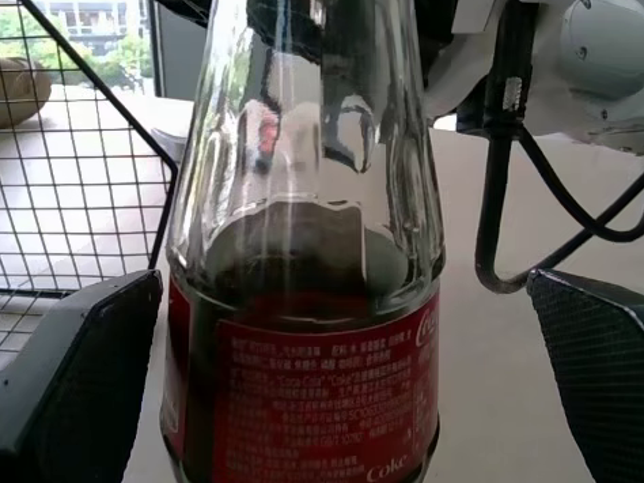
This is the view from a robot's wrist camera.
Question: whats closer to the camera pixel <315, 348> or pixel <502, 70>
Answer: Pixel <315, 348> is closer to the camera.

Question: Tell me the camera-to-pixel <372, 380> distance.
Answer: It's roughly 6.9 centimetres from the lens.

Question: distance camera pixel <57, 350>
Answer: Around 6.7 centimetres.

